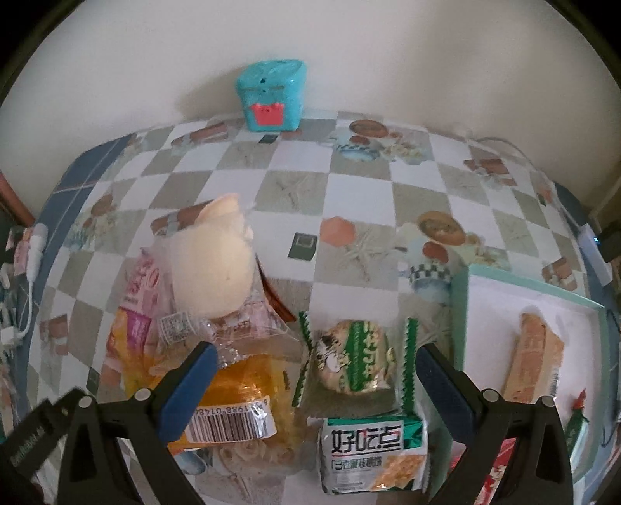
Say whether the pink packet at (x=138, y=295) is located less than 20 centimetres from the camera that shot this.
Yes
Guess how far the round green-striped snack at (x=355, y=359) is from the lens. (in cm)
13.5 centimetres
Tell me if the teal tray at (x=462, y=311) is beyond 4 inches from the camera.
Yes
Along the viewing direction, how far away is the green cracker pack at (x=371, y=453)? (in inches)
4.1 inches
